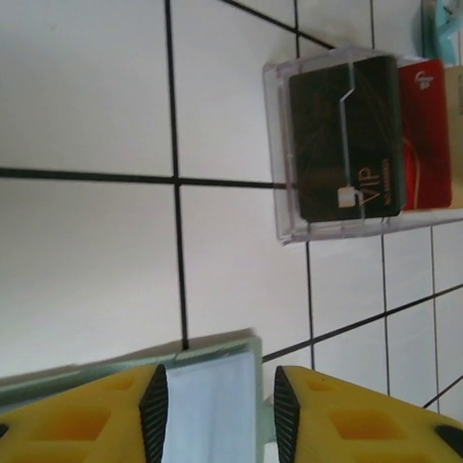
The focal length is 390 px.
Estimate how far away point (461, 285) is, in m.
0.434
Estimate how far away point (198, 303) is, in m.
0.196
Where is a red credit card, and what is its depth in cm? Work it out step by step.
Position in the image: (422, 88)
Endpoints: (422, 63), (428, 208)
Apparent size = √((428 - 422)² + (208 - 63)²) = 145 px
True size ≈ 8.6 cm
Depth = focal length · true size / apparent size = 390 · 8.6 / 145 = 23.1 cm
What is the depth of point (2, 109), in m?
0.140
